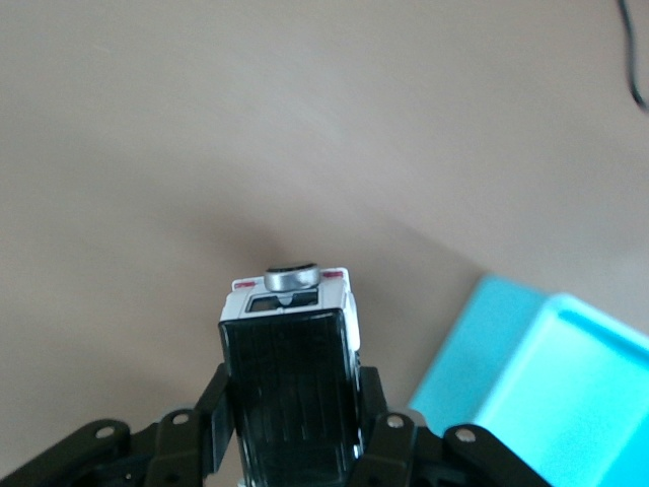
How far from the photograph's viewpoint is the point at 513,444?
38.0cm

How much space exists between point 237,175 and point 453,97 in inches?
7.31

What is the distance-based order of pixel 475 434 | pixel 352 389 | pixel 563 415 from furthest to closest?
pixel 563 415
pixel 352 389
pixel 475 434

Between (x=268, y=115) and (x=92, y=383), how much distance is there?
0.886ft

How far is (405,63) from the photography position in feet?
1.02

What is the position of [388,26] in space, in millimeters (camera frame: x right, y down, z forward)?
(48, -170, 304)

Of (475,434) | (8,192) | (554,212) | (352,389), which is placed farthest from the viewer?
(554,212)

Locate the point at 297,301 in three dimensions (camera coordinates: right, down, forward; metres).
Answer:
(-0.011, 0.021, 0.143)

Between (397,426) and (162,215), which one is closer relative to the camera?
(397,426)

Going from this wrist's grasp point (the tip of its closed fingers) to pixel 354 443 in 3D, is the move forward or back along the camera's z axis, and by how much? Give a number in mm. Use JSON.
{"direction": "back", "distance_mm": 27}

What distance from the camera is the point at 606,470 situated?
15.49 inches

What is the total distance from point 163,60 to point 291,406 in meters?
0.28

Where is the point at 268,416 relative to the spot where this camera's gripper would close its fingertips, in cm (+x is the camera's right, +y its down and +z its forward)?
(-1.0, 0.0, -2.8)

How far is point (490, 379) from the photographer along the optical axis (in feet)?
0.89

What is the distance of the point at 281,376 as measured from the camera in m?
0.13

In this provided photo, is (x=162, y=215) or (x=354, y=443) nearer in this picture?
(x=354, y=443)

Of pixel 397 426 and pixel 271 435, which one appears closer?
pixel 397 426

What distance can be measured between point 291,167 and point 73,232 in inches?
7.14

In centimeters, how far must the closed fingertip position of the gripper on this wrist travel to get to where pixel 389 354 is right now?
20.4

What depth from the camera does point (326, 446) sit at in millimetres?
136

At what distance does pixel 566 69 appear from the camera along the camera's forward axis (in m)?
0.32

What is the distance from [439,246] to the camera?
33.8 centimetres

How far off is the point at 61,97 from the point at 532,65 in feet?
1.22

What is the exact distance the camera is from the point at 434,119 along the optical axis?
12.57 inches

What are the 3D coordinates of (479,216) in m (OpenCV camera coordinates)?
(0.131, -0.025, 0.337)

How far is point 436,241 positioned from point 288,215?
0.13 metres

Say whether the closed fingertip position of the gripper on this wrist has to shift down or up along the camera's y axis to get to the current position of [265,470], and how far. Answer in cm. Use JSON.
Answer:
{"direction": "down", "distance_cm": 2.0}
